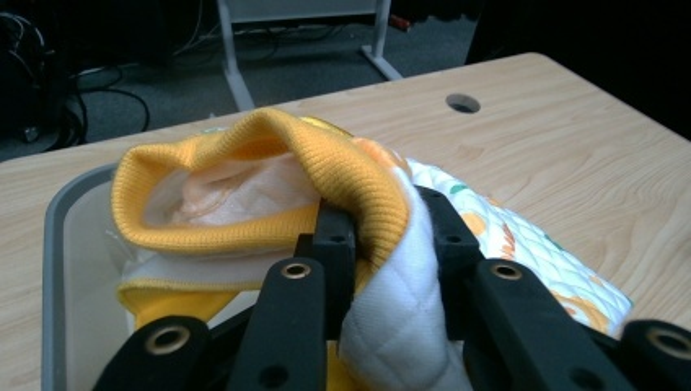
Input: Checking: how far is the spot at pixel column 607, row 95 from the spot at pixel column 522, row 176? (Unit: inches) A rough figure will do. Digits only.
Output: 11
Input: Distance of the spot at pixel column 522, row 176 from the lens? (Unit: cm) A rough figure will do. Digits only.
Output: 40
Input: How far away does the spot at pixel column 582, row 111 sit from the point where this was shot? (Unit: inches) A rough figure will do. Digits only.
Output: 20
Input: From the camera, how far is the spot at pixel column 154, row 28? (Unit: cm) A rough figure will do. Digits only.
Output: 120
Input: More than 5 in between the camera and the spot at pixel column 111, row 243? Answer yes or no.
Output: yes
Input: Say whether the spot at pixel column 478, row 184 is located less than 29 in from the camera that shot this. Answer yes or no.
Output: yes
